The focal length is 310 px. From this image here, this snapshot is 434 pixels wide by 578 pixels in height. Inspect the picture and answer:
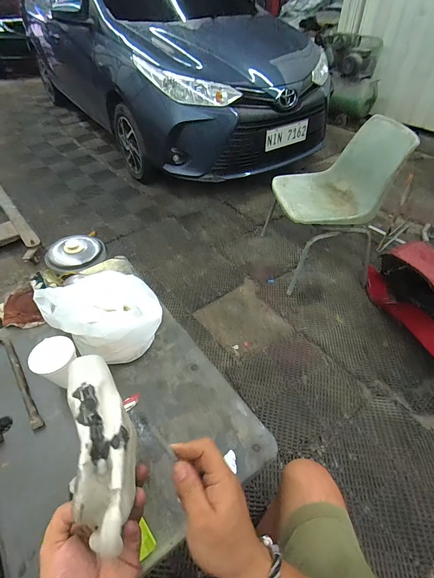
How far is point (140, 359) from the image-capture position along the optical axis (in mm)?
659

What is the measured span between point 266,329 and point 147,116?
1704mm

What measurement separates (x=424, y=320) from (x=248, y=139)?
1.521 metres

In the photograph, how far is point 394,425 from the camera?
119.1cm

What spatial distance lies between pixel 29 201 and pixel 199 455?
261.7 cm

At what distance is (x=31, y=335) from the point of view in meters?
0.718

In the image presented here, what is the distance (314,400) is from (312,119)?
2027 mm

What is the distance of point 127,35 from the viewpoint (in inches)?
84.19

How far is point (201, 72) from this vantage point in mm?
2043

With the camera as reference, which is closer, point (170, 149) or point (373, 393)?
point (373, 393)

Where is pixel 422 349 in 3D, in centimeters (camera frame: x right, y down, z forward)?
(86.1, 25.4, 129.0)

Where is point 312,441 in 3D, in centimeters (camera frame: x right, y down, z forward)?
(35.7, 56.7, 114.3)

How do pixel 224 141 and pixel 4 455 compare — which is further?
pixel 224 141

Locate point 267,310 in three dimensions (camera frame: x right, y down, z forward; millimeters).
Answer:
(264, 111, 1593)

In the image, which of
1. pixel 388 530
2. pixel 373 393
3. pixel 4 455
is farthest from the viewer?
pixel 373 393

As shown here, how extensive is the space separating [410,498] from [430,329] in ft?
2.066

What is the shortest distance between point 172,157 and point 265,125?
0.658 metres

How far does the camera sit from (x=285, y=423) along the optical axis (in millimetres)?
1172

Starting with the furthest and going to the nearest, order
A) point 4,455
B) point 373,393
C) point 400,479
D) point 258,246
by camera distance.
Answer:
point 258,246 > point 373,393 > point 400,479 > point 4,455

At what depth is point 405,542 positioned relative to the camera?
0.952 meters

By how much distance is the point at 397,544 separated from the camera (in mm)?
950

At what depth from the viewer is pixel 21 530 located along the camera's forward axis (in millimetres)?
471
